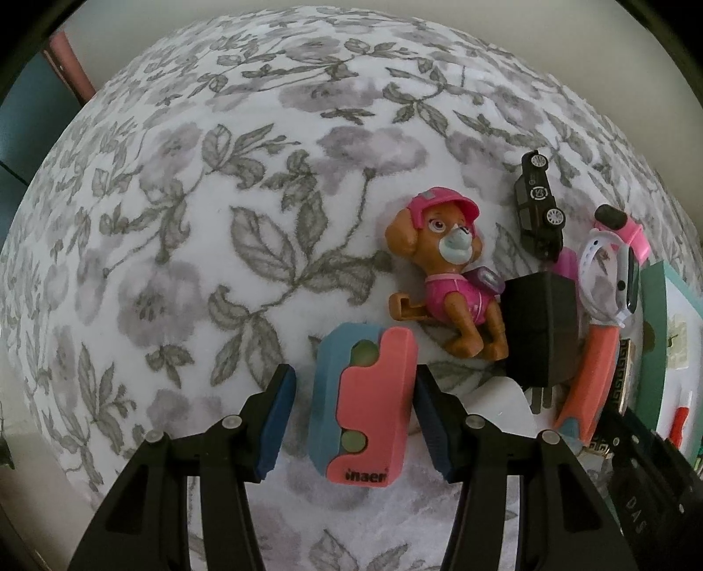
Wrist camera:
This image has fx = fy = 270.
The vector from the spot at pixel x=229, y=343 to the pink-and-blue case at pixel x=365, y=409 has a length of 7.6 cm.
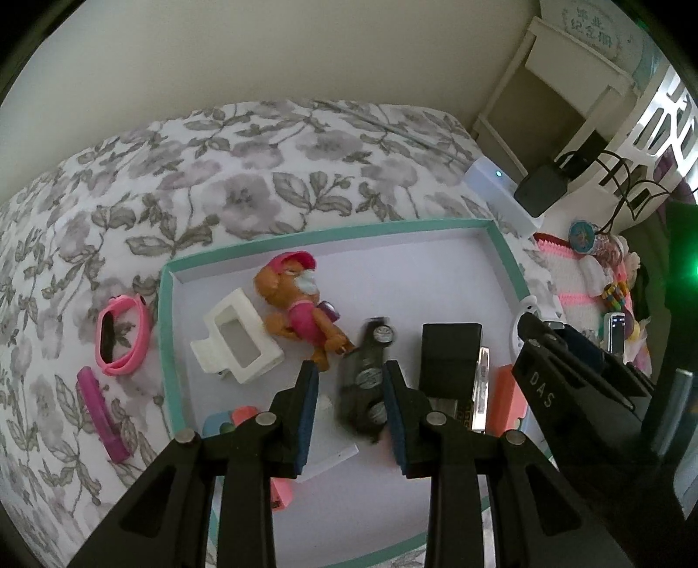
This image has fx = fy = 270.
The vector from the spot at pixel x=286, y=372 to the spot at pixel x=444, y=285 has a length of 14.9 cm.
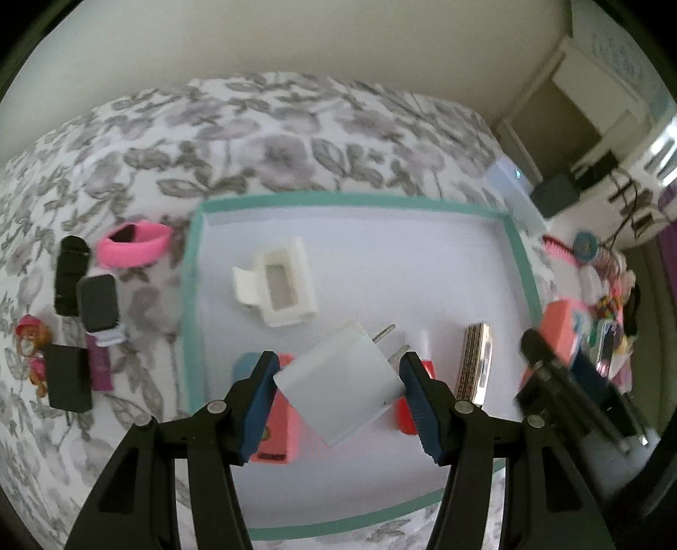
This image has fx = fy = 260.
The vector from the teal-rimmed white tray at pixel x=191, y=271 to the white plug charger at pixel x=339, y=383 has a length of 11.9 cm.
